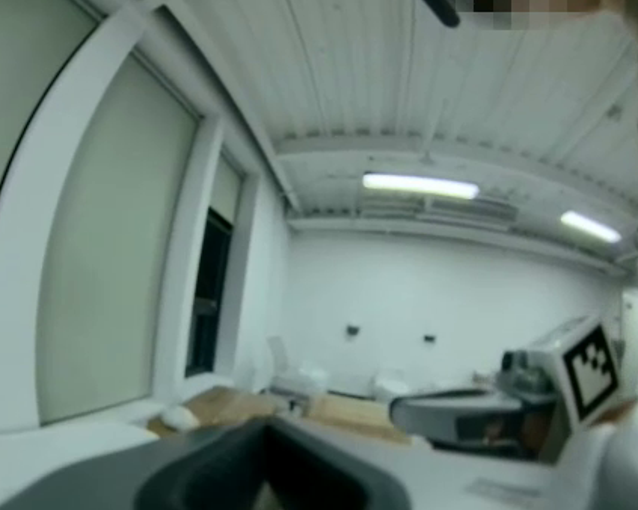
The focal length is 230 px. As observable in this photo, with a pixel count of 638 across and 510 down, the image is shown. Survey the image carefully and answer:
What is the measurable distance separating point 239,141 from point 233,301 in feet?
4.939

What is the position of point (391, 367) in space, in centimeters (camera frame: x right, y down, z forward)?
(113.3, 159.7, 312.4)

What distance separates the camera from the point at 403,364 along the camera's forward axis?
10.251 feet

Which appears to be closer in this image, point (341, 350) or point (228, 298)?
point (228, 298)

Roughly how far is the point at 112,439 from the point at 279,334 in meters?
2.938

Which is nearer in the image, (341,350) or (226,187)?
(226,187)

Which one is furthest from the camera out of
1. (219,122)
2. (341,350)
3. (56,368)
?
(341,350)

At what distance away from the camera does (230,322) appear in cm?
197.2

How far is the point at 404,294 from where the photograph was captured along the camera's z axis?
3426mm

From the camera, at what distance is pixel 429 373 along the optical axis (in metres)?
3.051

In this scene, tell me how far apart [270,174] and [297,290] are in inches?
70.08

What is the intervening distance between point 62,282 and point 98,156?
2.164 ft

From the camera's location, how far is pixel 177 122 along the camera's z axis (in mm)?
1362

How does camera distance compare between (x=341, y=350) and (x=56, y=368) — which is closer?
(x=56, y=368)

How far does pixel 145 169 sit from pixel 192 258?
2.067ft

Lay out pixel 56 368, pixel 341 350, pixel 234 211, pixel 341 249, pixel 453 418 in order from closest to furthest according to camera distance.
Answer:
pixel 453 418
pixel 56 368
pixel 234 211
pixel 341 350
pixel 341 249

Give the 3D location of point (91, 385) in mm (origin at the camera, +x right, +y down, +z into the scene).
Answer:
(-1105, 607, 636)

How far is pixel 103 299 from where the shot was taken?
0.798m

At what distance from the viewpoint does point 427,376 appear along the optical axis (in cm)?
304.0

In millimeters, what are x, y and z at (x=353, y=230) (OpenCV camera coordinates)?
(559, -404, 3801)

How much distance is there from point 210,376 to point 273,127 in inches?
99.33

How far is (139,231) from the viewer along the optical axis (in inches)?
41.98

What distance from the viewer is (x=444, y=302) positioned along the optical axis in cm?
333.8
